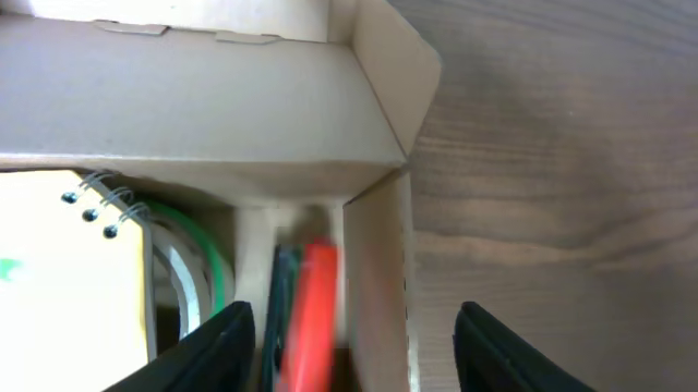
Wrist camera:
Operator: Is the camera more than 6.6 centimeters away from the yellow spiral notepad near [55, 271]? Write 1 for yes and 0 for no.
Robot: 1
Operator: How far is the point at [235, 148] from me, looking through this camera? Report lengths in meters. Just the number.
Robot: 0.120
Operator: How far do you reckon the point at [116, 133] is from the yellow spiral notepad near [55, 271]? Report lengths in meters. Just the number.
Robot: 0.047
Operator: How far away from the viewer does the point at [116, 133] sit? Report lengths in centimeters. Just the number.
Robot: 11.8
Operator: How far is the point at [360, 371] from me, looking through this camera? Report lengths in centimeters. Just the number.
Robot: 18.6
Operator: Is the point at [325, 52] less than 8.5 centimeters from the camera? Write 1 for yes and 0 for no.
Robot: 0
